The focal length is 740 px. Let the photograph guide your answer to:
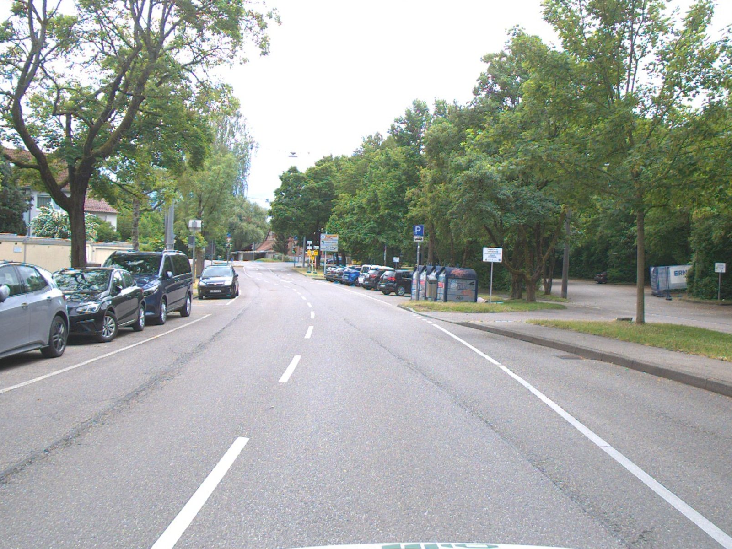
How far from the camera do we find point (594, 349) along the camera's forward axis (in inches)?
516

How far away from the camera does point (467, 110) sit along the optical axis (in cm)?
3302

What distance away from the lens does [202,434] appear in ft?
22.8

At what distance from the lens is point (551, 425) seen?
24.3ft

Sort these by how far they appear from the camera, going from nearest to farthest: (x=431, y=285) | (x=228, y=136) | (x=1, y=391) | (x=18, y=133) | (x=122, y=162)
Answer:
(x=1, y=391) → (x=18, y=133) → (x=122, y=162) → (x=431, y=285) → (x=228, y=136)

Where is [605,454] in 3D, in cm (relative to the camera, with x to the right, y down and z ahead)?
(205, 147, 625)

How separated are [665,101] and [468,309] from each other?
32.0 ft

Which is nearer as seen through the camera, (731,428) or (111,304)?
(731,428)

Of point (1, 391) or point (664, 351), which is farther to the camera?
point (664, 351)

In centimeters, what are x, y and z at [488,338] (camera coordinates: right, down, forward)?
(273, 136, 1631)

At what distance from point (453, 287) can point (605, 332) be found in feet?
49.3

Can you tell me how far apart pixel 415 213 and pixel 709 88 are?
3339 cm

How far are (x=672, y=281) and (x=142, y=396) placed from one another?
42762 millimetres

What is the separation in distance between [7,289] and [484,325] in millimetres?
11291

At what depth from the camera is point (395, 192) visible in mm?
53065

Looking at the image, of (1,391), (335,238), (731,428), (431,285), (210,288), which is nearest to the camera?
(731,428)

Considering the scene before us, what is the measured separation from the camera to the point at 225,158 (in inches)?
2418

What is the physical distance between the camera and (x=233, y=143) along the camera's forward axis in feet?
214

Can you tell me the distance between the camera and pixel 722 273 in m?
40.9

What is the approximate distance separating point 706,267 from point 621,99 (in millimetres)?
28210

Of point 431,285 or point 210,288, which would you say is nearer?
point 431,285

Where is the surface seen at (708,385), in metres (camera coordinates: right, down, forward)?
(4.56, 1.41, 9.63)

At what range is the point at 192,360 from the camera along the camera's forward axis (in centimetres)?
1238
